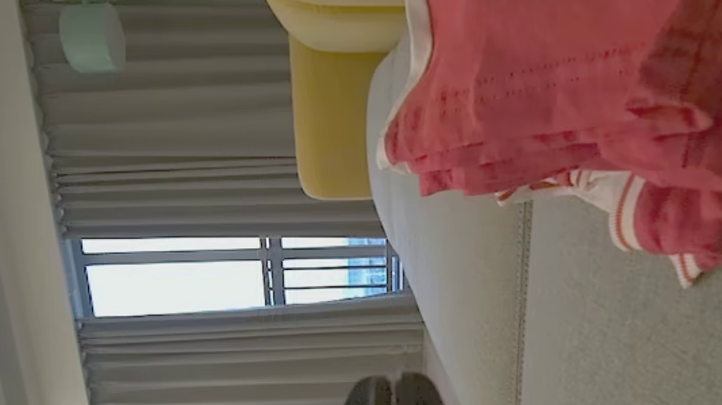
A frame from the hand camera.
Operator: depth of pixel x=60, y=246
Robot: 3.76 m.
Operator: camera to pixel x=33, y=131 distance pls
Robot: 3.65 m.
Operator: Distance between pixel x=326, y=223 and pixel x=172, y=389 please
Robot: 1.38 m.
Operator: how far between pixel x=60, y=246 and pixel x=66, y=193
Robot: 0.29 m.
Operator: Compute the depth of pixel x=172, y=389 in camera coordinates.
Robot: 3.93 m.
